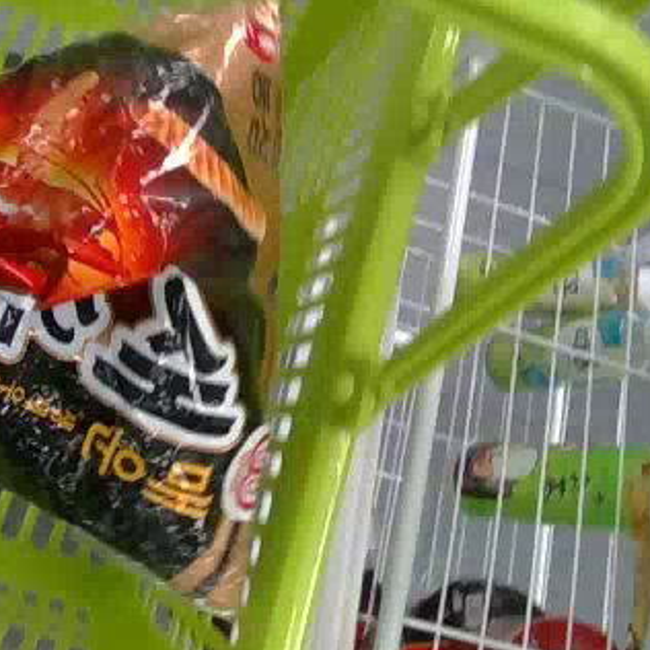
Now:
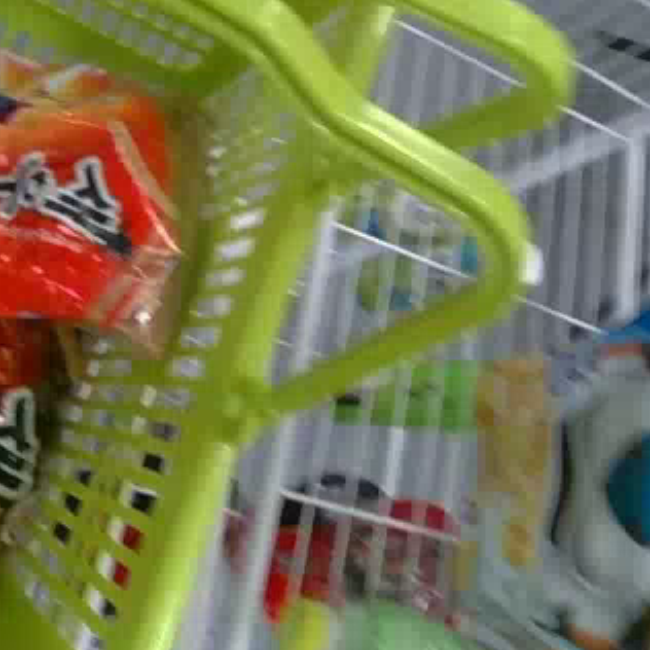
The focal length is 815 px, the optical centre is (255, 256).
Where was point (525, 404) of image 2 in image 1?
out of view
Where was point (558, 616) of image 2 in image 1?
out of view
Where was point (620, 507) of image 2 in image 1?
out of view
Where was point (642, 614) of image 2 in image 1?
out of view
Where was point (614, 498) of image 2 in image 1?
out of view
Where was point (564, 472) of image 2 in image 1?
out of view
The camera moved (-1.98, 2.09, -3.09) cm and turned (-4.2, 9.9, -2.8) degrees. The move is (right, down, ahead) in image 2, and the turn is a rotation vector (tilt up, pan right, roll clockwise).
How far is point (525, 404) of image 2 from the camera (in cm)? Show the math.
In image 1: out of view, so can't triangulate
Depth by eye ≈ 47.2 cm
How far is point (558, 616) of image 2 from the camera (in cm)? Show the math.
In image 1: out of view, so can't triangulate
Depth by eye ≈ 40.3 cm
